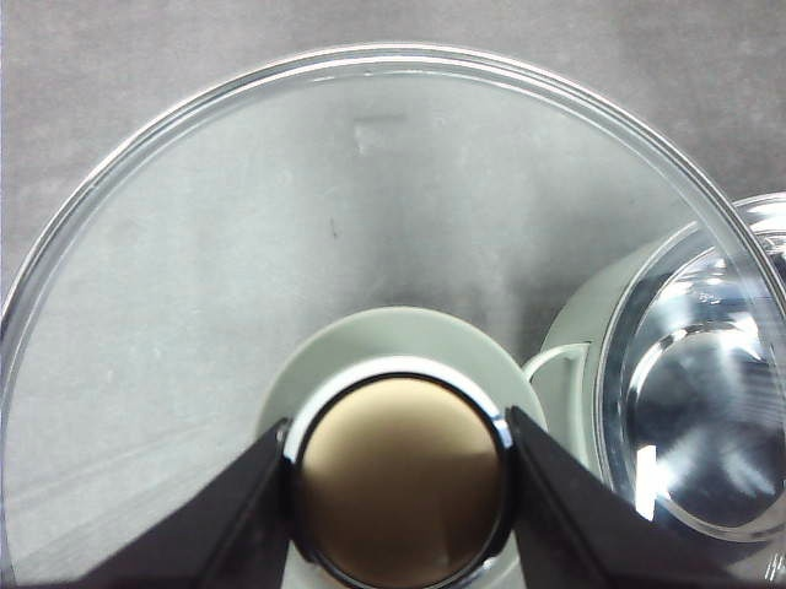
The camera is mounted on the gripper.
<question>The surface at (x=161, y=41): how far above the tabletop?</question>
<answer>Roughly 0.0 in</answer>
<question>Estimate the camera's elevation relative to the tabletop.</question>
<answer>Roughly 16.0 in</answer>
